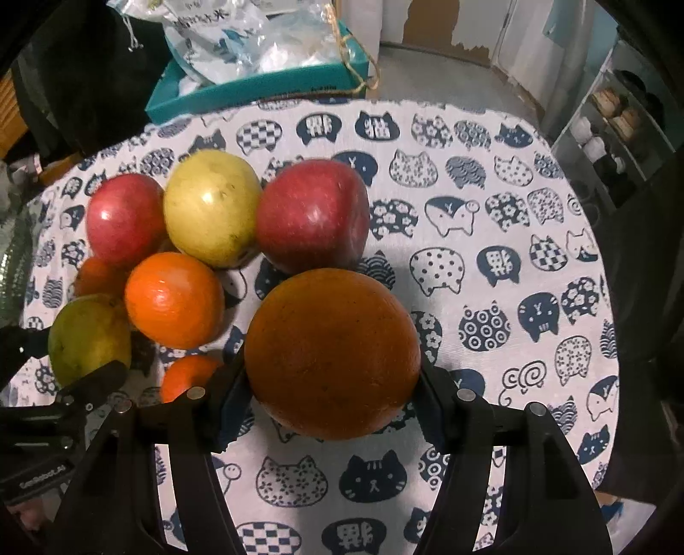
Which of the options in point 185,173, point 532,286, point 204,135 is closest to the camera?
point 185,173

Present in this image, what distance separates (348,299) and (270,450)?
4.57 inches

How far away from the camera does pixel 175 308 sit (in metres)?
0.118

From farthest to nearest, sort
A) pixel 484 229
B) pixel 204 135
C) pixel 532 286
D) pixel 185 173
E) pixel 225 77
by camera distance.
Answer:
1. pixel 225 77
2. pixel 204 135
3. pixel 484 229
4. pixel 532 286
5. pixel 185 173

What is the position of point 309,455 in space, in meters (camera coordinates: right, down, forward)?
(-0.012, 0.107, 0.130)

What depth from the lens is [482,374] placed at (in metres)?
0.145

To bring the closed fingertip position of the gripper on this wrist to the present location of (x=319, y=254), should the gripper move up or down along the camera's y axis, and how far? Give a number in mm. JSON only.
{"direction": "up", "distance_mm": 47}

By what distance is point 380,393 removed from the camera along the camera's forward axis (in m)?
0.076

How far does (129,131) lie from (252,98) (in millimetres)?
489

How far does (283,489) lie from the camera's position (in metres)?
0.118

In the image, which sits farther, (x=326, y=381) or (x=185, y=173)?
(x=185, y=173)

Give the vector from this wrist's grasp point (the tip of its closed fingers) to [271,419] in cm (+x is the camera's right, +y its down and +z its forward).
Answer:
(-3.7, 5.2, 1.3)

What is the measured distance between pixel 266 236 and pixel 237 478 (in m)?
0.149

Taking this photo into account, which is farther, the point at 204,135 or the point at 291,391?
the point at 204,135

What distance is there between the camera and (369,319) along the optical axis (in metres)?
0.081

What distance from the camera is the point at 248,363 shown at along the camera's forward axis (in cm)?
8.5

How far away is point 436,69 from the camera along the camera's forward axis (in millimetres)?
929

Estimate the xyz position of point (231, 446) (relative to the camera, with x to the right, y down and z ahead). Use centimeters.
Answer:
(-6.2, 10.7, 13.2)

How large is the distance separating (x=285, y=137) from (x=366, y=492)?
27.2cm

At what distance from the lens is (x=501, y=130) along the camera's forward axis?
0.656 feet

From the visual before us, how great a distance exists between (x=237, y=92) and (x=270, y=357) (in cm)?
37.8

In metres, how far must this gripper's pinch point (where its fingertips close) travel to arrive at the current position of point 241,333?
0.069

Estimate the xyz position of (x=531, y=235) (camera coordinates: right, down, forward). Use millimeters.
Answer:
(165, -34, 169)

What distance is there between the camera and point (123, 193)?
0.124m

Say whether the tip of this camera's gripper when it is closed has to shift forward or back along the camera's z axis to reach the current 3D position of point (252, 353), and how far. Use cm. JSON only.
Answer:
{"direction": "back", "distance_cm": 4.5}

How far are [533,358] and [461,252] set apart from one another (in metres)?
0.098

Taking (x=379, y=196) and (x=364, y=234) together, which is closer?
(x=364, y=234)
